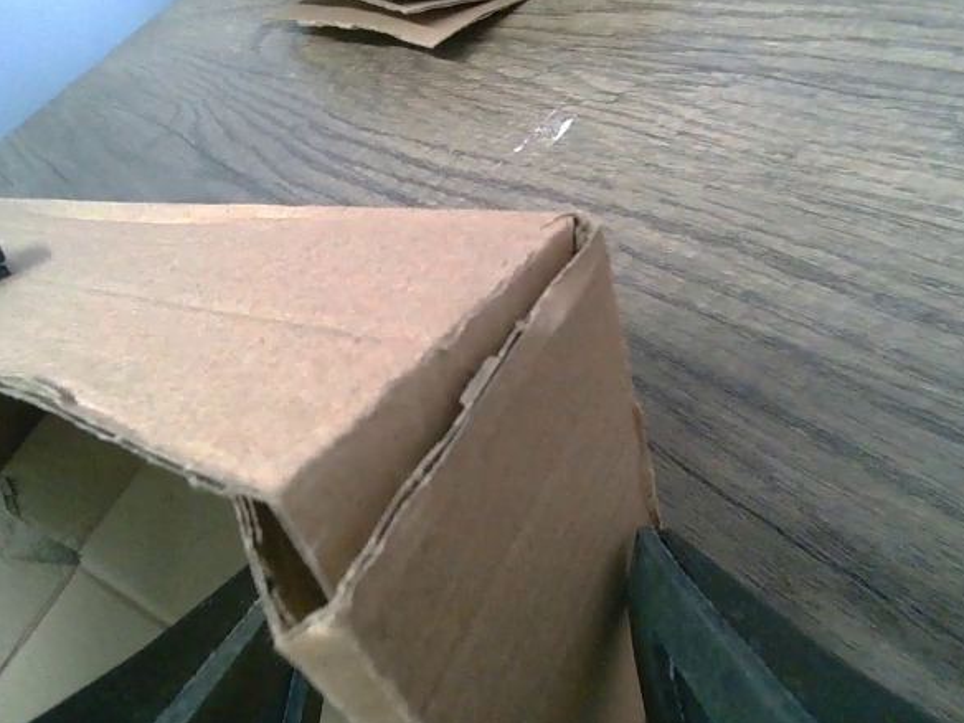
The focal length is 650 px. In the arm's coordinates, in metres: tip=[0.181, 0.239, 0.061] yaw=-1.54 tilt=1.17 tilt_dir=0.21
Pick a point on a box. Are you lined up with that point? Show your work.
Box: pixel (398, 385)
Spot straight below the gripper: (481, 569)
Offset right in the picture ≈ 0.012 m (measured parallel to the ground, though from here the point appears left of the landing spot)
Offset up in the picture ≈ -0.001 m
Picture right, in the arm's axes = (cos(yaw), sin(yaw)) = (cos(-1.54), sin(-1.54)) = (0.031, -1.000)
Picture up, in the arm's axes = (-sin(yaw), cos(yaw)) = (1.000, 0.031)
Move = offset right × picture right + offset up × picture up = 0.012 × (0.031, -1.000) + (-0.001) × (1.000, 0.031) = (-0.001, -0.012) m
Goal = tip + move = (0.181, 0.239) + (-0.001, -0.012) = (0.180, 0.227) m
Distance to move = √((-0.001)² + (-0.012)²) = 0.012 m
Lined up (within 0.02 m)? 0.012 < 0.02, so yes
